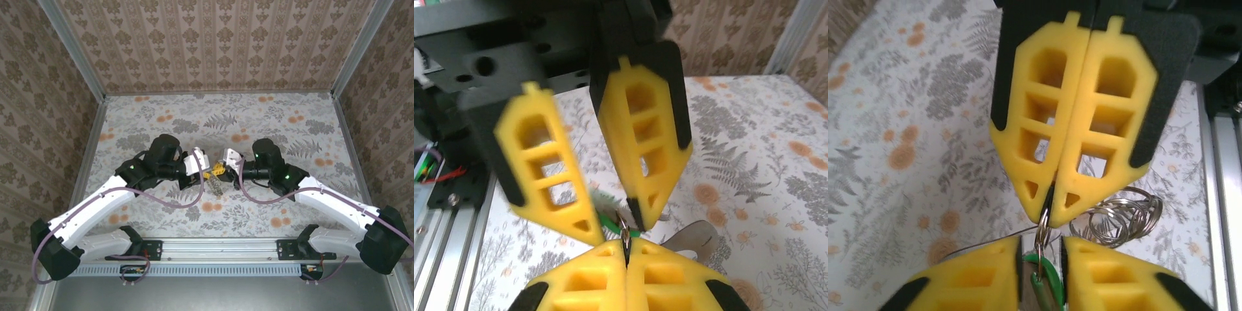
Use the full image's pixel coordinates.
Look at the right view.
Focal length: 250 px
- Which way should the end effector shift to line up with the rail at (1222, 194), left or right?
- Right.
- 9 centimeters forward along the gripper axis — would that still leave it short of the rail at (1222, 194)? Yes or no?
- Yes.
